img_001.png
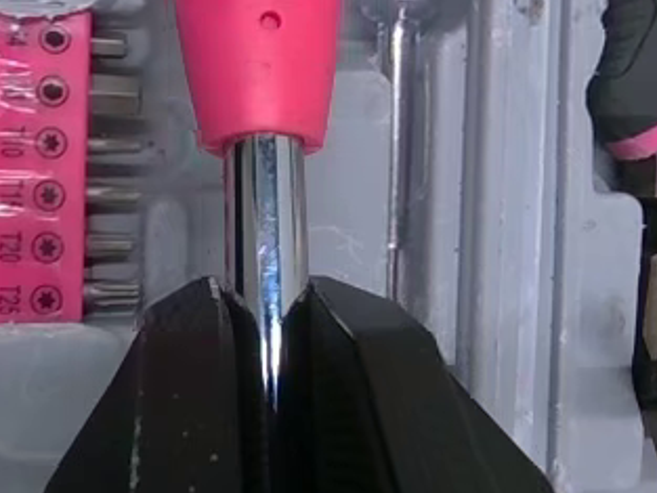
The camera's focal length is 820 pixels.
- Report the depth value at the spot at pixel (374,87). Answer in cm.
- About 12.9 cm.
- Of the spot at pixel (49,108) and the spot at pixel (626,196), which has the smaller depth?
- The spot at pixel (49,108) is closer.
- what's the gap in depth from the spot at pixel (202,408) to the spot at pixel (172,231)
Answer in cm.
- Roughly 5.8 cm farther from the camera.
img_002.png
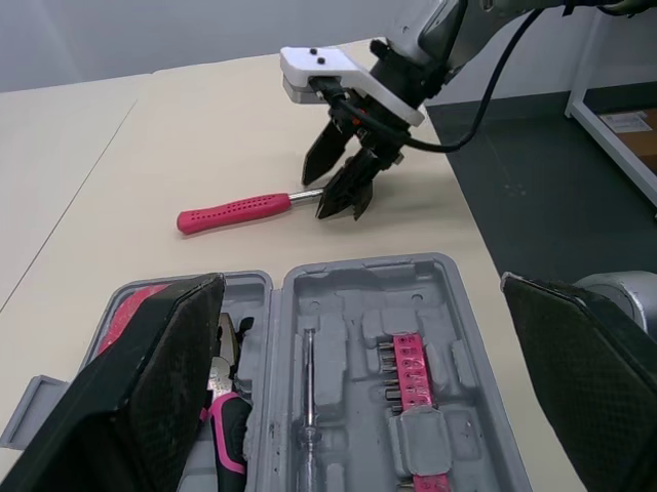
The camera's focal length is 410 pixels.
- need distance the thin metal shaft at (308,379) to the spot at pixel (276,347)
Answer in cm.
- Approximately 2.9 cm.
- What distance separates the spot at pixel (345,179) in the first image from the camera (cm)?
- 12.8 cm from the camera.
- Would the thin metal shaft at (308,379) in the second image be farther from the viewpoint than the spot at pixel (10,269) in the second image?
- No
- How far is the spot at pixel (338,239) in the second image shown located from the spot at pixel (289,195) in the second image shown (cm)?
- My estimate is 6.8 cm.
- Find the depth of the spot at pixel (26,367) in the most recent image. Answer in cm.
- 28.6 cm.
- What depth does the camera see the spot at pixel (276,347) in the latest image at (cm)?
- About 25.1 cm from the camera.
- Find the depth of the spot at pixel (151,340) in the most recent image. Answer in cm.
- About 6.4 cm from the camera.
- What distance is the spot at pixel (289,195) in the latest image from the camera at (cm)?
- 36.5 cm.
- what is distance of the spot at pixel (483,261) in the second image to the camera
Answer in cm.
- 29.3 cm or so.
